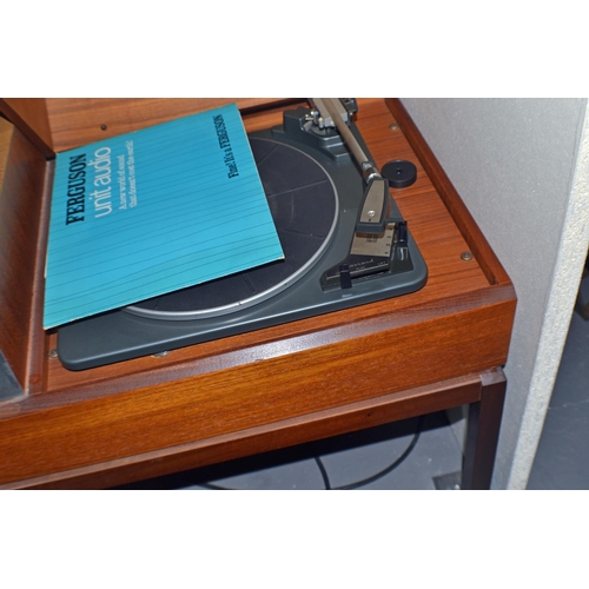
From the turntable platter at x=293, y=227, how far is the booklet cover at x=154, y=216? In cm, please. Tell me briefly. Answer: distance from the turntable platter at x=293, y=227 to the booklet cover at x=154, y=216 is roughly 15.0 centimetres
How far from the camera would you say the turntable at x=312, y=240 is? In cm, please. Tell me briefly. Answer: The camera is separated from the turntable at x=312, y=240 by 117.4 centimetres.
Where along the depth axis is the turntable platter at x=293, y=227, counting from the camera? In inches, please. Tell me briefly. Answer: The turntable platter at x=293, y=227 appears at a camera distance of 47.0 inches.
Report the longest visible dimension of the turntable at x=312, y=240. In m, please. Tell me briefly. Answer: A ruler laid along the turntable at x=312, y=240 would read about 0.414 metres.
